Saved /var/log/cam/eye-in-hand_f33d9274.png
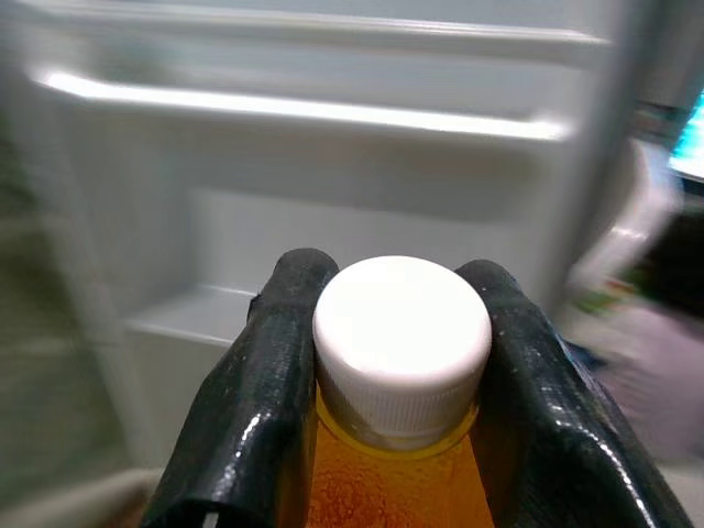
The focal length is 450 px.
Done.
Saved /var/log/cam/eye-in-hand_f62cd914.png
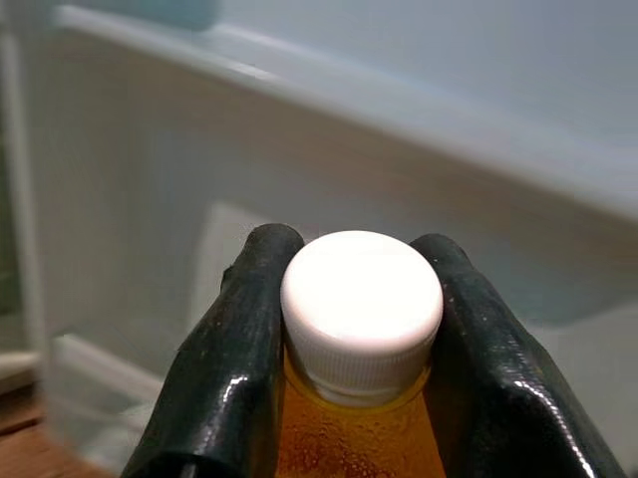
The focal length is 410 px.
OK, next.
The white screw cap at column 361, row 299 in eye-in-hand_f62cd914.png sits 0.067 metres from the camera.
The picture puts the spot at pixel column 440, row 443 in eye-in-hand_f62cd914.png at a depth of 0.070 metres.
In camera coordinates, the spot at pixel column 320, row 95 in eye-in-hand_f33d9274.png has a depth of 0.277 metres.
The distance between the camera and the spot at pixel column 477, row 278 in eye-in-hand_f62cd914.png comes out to 0.074 metres.
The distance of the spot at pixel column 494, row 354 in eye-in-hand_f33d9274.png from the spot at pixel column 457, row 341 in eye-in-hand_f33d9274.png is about 0.008 metres.
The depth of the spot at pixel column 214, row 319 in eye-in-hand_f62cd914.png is 0.064 metres.
